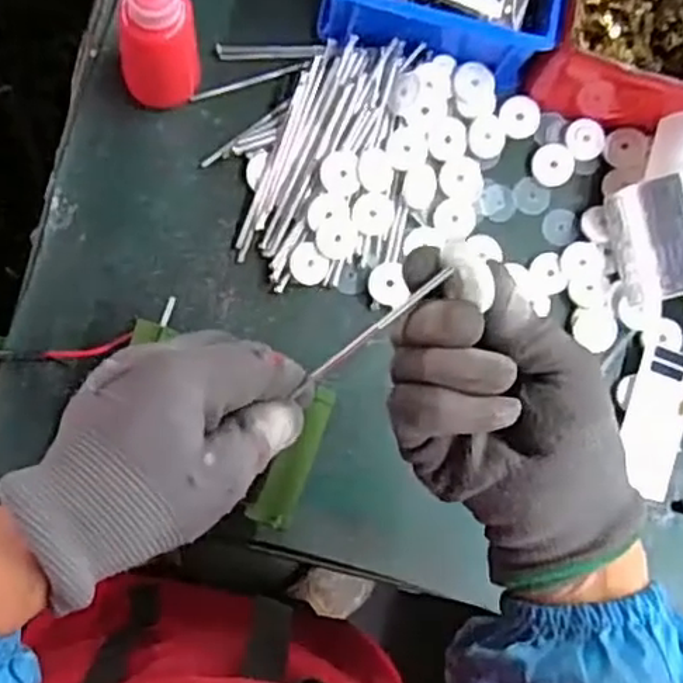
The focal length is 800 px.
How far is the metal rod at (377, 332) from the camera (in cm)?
33.7
